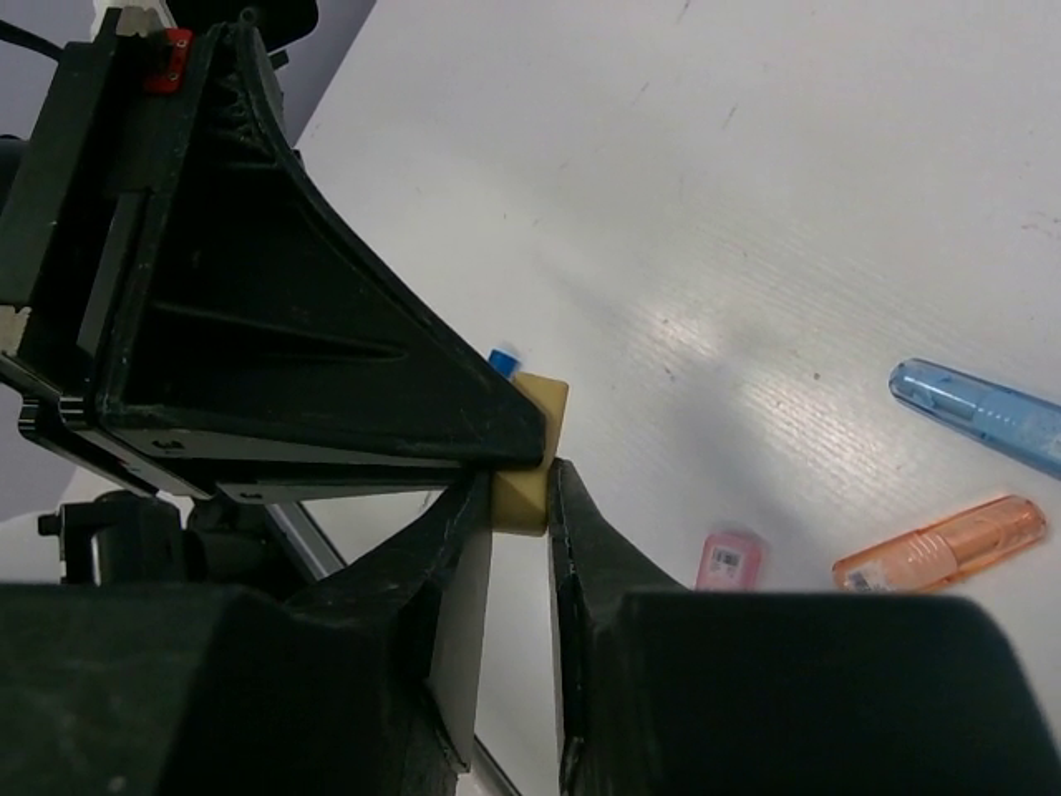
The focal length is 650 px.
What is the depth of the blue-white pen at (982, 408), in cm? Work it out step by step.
Actual size ≈ 2.4 cm
Edges: (971, 436), (993, 384)
Size in the image = √((993 - 971)² + (436 - 384)²) = 56 px
Depth = focal length · actual size / size in the image = 650 · 2.4 / 56 = 27.9 cm
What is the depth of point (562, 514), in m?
0.109
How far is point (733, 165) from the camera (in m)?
0.365
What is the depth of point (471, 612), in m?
0.103
